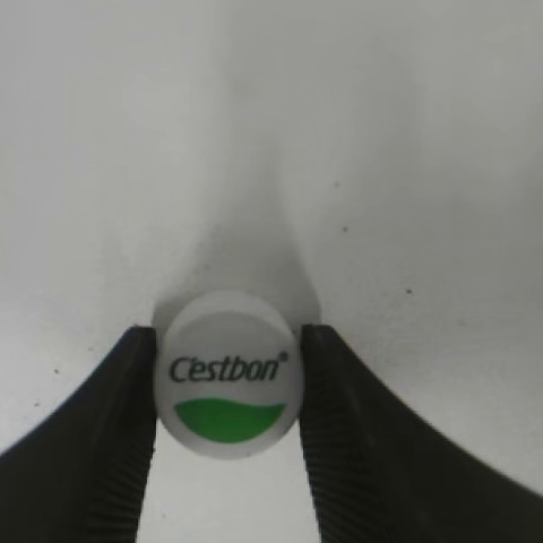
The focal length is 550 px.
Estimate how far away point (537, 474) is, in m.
0.14
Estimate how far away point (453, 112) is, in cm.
12.0
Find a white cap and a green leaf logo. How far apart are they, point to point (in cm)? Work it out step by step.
White cap: at (229, 370), depth ≈ 10.7 cm
Green leaf logo: at (222, 421), depth ≈ 10.7 cm
Gap in the image plane ≈ 1.0 cm
Depth gap = 10.7 - 10.7 = 0.0 cm
Total distance = sqrt(gap in the image plane^2 + depth gap^2) = sqrt(1.0^2 + 0.0^2) = 1.0 cm
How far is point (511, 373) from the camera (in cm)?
13.5
